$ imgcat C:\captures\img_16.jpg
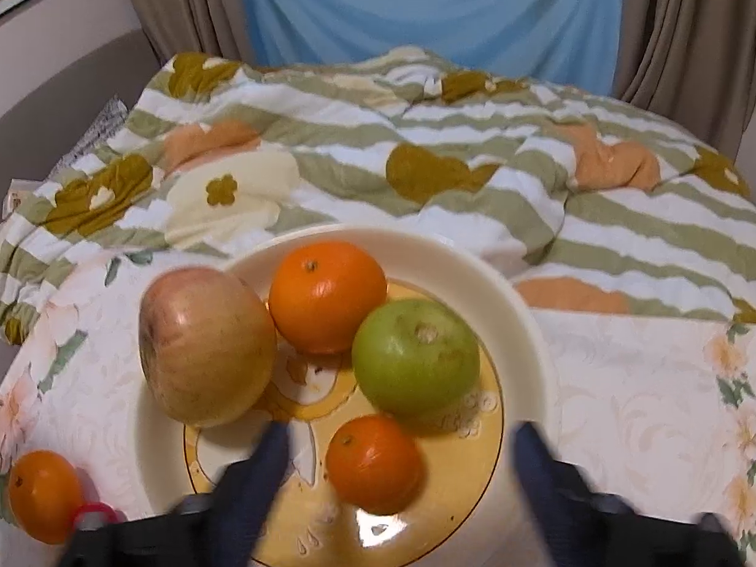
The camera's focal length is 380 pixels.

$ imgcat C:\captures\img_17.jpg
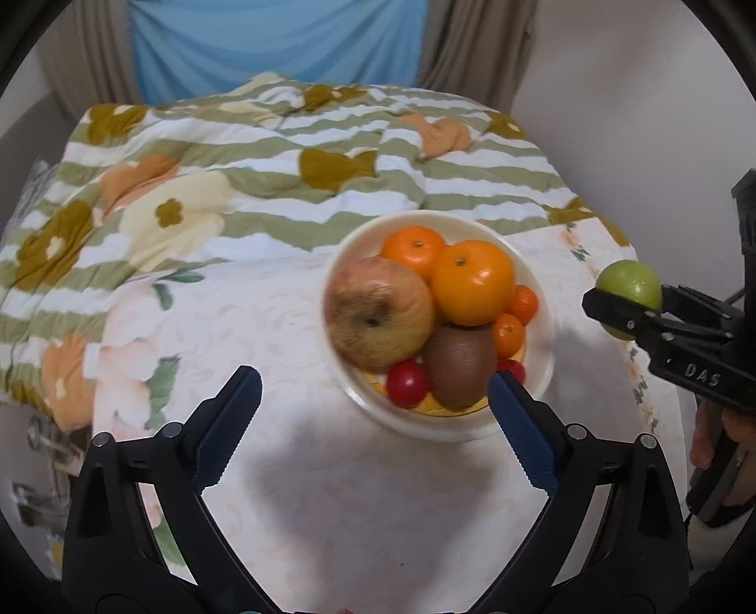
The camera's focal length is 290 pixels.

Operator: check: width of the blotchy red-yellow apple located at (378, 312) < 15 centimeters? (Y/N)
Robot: Y
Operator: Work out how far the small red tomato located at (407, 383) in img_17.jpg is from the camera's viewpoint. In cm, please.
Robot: 18.2 centimeters
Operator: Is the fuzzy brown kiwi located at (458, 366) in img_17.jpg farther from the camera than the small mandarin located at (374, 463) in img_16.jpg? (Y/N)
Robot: Y
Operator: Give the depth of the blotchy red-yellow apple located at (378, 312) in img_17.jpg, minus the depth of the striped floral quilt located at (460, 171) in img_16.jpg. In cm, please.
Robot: -36.9 centimeters
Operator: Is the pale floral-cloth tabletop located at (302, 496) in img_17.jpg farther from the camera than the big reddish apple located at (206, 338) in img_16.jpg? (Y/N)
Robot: Y
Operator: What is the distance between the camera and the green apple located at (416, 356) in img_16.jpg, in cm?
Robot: 13.6 centimeters
